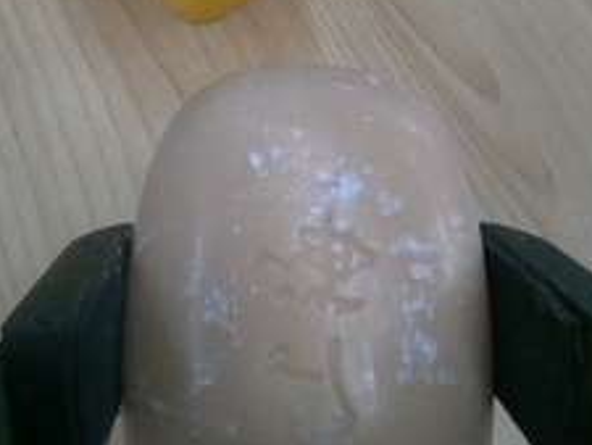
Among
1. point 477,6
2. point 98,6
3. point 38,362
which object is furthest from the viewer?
point 477,6

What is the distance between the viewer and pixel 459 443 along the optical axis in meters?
0.071

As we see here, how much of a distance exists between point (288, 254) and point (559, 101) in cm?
16.2

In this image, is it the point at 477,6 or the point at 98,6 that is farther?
the point at 477,6

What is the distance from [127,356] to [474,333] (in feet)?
0.152

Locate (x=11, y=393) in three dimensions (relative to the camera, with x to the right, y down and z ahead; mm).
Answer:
(-32, 20, 62)

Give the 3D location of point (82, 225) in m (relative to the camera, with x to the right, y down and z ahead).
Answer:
(-0.063, 0.001, 0.165)

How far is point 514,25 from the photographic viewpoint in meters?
0.206

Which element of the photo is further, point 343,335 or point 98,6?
point 98,6

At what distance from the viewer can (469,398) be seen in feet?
0.241

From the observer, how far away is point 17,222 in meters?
0.163

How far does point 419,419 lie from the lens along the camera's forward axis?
0.069 meters

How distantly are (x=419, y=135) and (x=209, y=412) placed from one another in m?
0.046

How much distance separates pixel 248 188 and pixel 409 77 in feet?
0.444

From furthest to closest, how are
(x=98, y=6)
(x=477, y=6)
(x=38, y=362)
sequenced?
1. (x=477, y=6)
2. (x=98, y=6)
3. (x=38, y=362)

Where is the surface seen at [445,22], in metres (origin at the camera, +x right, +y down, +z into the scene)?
(0.051, -0.069, 0.203)

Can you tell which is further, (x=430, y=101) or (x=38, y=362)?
(x=430, y=101)

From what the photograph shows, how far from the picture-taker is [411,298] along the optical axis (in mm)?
72

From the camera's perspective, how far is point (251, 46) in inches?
7.47

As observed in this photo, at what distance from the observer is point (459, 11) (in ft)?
0.671

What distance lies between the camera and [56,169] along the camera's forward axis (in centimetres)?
16.9

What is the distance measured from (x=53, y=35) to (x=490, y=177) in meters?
0.148

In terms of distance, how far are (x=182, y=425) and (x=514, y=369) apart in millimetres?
45
